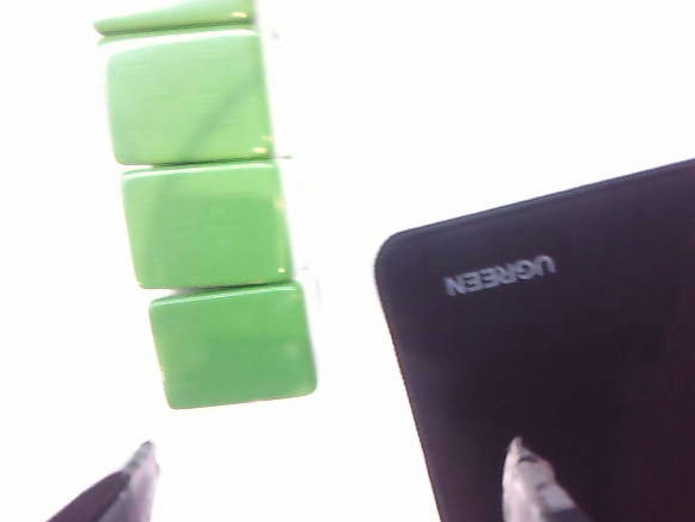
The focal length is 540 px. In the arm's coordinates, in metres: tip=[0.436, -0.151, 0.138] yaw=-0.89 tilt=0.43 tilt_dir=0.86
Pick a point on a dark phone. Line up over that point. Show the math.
Dark phone: at (576, 321)
Where the gripper would land: (378, 332)
Error right in the image ≈ 0.068 m
Error up in the image ≈ 0.007 m
Image right, in the arm's axes = (cos(yaw), sin(yaw)) = (cos(-0.89), sin(-0.89)) = (0.629, -0.777)
Image up, in the arm's axes = (-sin(yaw), cos(yaw)) = (0.777, 0.629)
Move = error right × image right + error up × image up = 0.068 × (0.629, -0.777) + 0.007 × (0.777, 0.629) = (0.048, -0.048) m
Target = tip + move = (0.436, -0.151) + (0.048, -0.048) = (0.484, -0.199) m
Length of the move = √(0.048² + (-0.048)²) = 0.068 m
Lined up to begin with (within 0.02 m)? 0.068 ≥ 0.02, so no
